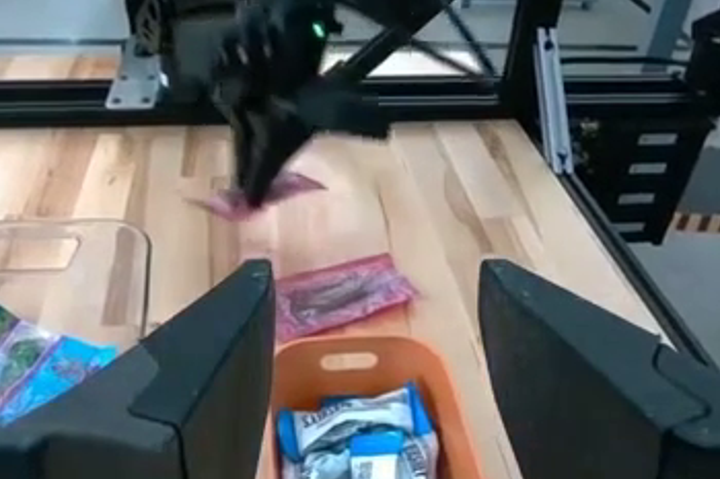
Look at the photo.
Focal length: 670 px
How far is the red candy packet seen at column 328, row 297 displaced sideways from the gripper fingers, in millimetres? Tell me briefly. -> Best guess: 4 millimeters to the left.
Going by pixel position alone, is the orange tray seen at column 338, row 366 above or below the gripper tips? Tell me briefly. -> The orange tray seen at column 338, row 366 appears below the gripper tips in the picture.
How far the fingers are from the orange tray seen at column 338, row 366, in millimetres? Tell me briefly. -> Looks like 302 millimeters.
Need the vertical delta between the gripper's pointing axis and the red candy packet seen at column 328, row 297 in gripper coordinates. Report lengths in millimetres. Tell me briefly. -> 200 millimeters down relative to the gripper axis.
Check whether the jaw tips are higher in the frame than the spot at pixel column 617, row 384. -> Yes.
